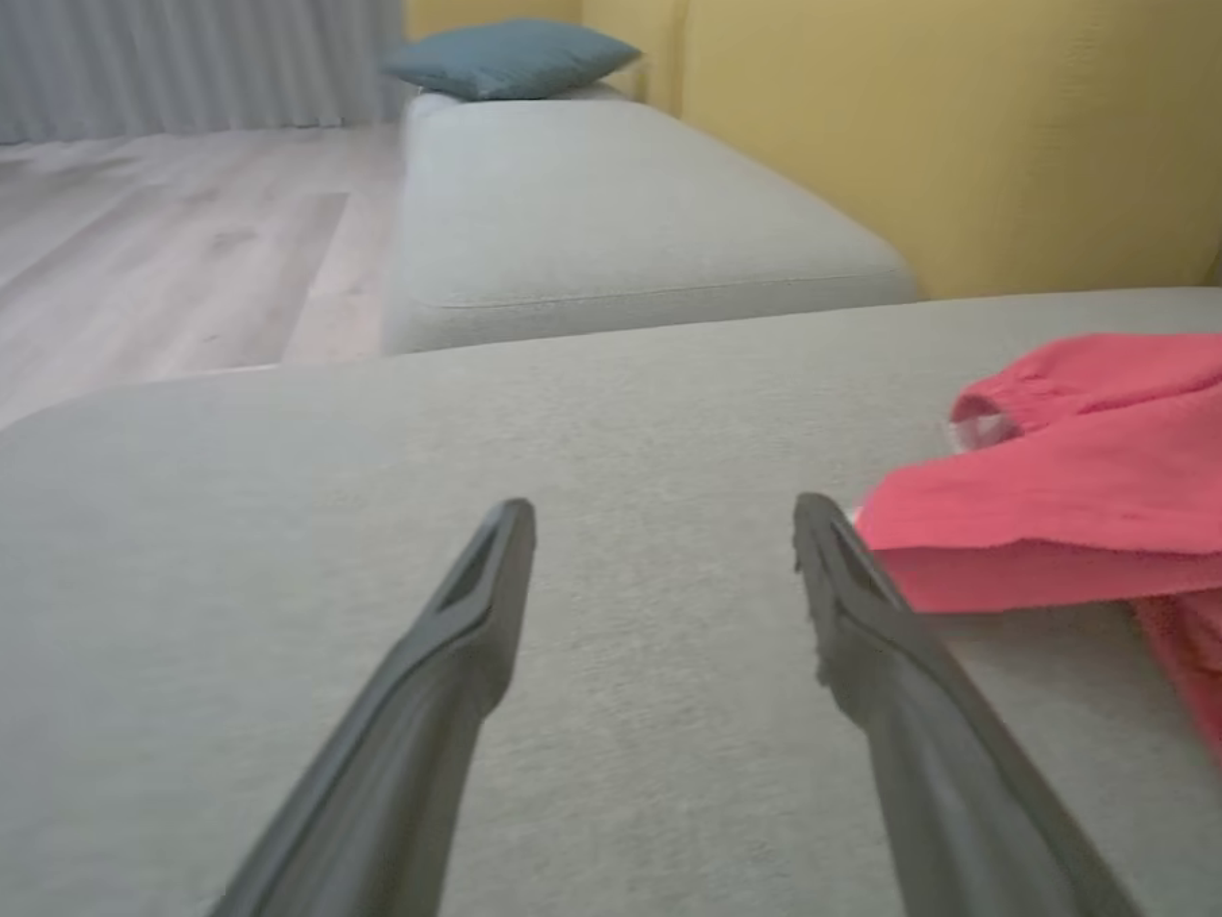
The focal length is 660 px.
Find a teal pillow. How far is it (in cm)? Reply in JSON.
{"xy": [523, 57], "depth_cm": 149.3}
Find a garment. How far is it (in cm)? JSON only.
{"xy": [1194, 476], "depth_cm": 20.3}
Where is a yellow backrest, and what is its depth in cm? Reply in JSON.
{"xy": [1014, 95], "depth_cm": 60.7}
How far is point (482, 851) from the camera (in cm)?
18.1
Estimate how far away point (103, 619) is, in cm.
24.2
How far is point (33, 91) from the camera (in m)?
2.767
